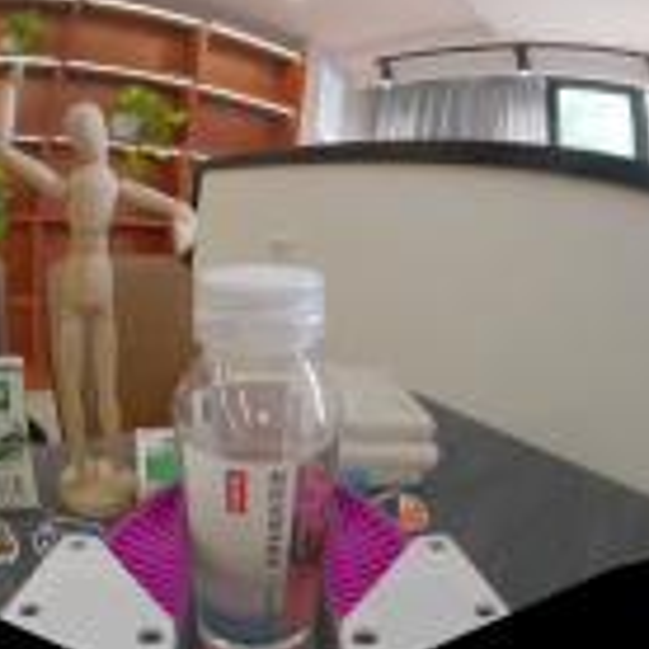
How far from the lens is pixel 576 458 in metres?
0.500

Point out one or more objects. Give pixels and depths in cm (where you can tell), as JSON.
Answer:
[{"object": "wooden jointed mannequin", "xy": [96, 237], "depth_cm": 25.8}, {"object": "worktop", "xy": [552, 505], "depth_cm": 40.2}, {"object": "clear plastic bottle", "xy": [256, 449]}]

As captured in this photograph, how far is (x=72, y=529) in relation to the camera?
0.257 m

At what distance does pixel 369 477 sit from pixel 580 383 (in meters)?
0.348

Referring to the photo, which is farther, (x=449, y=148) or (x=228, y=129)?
(x=228, y=129)

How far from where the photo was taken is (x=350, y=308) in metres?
0.818

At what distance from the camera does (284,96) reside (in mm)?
2575

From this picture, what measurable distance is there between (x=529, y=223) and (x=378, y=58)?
8.676 feet

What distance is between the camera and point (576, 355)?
507 mm

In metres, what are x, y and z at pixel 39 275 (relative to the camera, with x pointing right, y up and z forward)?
(-1.501, 0.261, 1.801)

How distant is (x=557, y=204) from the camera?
0.511 meters

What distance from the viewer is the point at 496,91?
7.393ft

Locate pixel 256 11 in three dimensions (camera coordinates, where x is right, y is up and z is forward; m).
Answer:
(-0.337, 1.998, 2.037)

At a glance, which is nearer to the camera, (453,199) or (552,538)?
(552,538)

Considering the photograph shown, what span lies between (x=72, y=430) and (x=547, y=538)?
18.70 inches

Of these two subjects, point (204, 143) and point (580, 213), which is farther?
point (204, 143)

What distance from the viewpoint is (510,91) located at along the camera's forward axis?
2182mm

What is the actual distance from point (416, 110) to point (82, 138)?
9.790 ft
